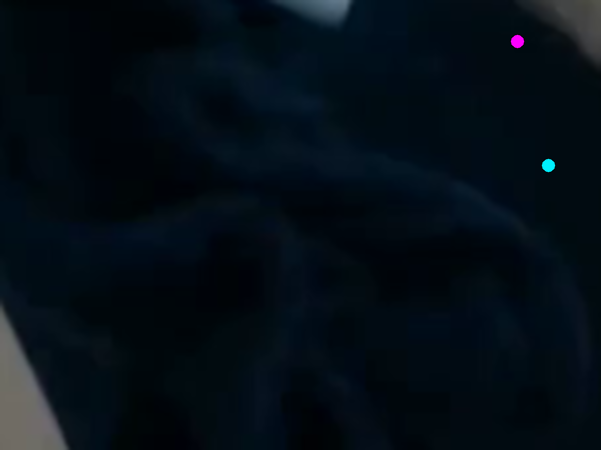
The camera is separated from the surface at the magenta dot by 14.5 inches.
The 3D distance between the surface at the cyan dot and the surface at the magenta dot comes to 2.5 inches.
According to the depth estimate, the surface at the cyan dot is 13.1 inches from the camera.
